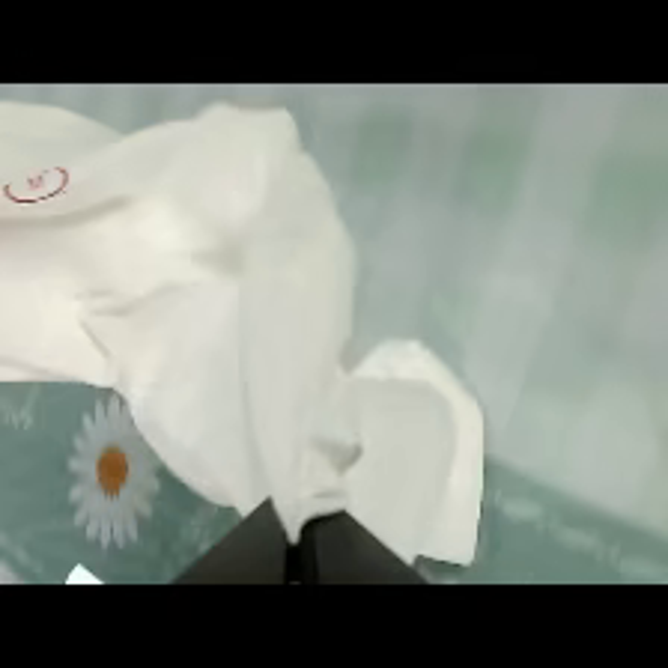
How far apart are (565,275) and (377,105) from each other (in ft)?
0.503

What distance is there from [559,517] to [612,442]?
0.164 ft

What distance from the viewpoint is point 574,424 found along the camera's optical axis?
0.362m

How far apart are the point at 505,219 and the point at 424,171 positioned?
0.058 m

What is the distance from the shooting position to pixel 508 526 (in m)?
0.384

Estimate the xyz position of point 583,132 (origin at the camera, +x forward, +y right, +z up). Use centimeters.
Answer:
(34.4, 14.7, 12.0)

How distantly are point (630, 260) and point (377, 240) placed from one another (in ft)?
0.476

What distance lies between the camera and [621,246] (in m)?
0.340

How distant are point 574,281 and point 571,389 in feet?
0.184

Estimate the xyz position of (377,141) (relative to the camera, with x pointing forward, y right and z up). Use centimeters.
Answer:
(41.7, 5.3, 14.0)

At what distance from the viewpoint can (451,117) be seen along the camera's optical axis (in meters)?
0.385

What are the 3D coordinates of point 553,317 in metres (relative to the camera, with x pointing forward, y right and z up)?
(0.363, 0.139, 0.028)

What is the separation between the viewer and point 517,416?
14.93 inches

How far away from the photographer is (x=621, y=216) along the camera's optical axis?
0.338 m

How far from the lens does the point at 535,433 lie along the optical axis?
1.227 feet

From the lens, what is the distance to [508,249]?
37.4 cm

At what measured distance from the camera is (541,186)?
0.360 m

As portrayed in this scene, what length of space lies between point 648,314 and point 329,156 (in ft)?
0.703
